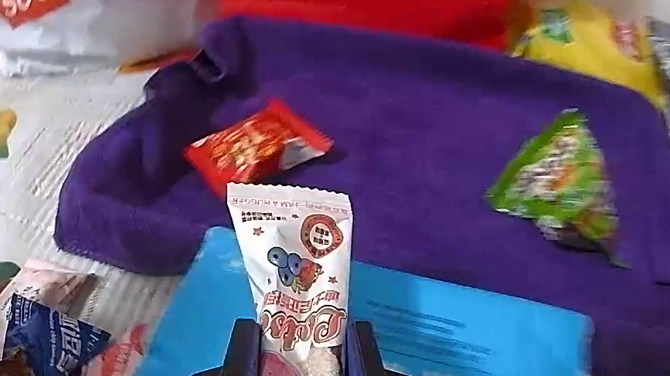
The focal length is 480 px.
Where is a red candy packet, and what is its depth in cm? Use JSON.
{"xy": [259, 145], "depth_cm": 26.7}
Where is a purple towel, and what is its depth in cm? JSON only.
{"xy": [409, 122], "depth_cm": 30.9}
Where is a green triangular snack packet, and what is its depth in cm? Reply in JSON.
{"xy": [556, 176], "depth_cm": 22.2}
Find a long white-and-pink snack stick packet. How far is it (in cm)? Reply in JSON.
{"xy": [305, 330], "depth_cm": 11.1}
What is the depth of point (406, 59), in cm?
32.8
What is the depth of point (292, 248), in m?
0.12
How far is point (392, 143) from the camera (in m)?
0.30
